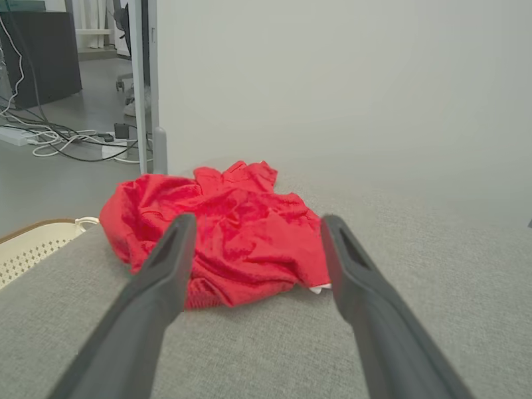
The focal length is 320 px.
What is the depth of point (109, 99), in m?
1.977
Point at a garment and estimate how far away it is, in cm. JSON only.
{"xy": [258, 241], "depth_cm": 29.0}
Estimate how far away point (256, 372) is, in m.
0.214
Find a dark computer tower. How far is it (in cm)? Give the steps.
Position in the image: (40, 30)
Edges: (23, 12), (30, 107)
Apparent size = √((30 − 23)² + (107 − 12)²) = 95 px
Physical size ≈ 46.1 cm
Depth = focal length × physical size ÷ apparent size = 320 × 46.1 ÷ 95 = 155.3 cm
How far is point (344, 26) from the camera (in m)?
0.666
